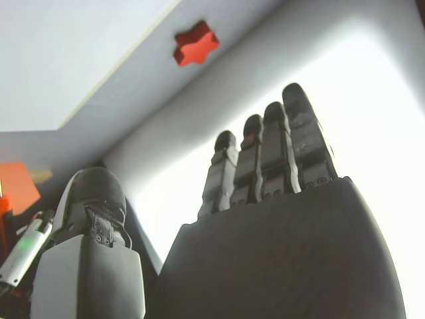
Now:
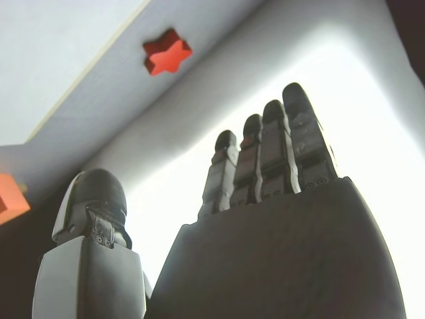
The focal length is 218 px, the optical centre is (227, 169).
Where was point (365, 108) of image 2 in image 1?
[389, 104]
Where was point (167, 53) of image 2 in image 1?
[197, 45]
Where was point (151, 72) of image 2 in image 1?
[179, 63]
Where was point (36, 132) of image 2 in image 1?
[69, 119]
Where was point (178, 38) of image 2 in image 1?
[209, 30]
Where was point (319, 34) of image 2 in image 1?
[346, 28]
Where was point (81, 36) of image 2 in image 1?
[122, 26]
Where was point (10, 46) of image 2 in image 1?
[60, 34]
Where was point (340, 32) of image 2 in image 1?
[367, 26]
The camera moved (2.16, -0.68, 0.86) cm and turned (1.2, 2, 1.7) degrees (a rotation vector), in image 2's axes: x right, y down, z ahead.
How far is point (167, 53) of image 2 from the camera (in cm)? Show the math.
In image 1: (197, 45)
Lens distortion: small
With the camera's turn undone = (197, 45) rotated by (-1.2, -2, -1.7) degrees = (186, 51)
Parallax in x = 186 - 167 = 19 px
Pixels from centre = 186 - 227 = -41 px
Depth = (focal length * move right - pixels from centre * move ahead) / parallax = (218 * 2.16 - (-41) * 0.86) / 19 = (470.88 - (-35.26)) / 19 = 506.14 / 19 = 26.6 cm
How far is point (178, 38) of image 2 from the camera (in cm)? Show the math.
In image 1: (209, 30)
Lens distortion: small
With the camera's turn undone = (209, 30) rotated by (-1.2, -2, -1.7) degrees = (198, 37)
Parallax in x = 198 - 178 = 20 px
Pixels from centre = 198 - 227 = -29 px
Depth = (focal length * move right - pixels from centre * move ahead) / parallax = (218 * 2.16 - (-29) * 0.86) / 20 = (470.88 - (-24.94)) / 20 = 495.82 / 20 = 24.8 cm
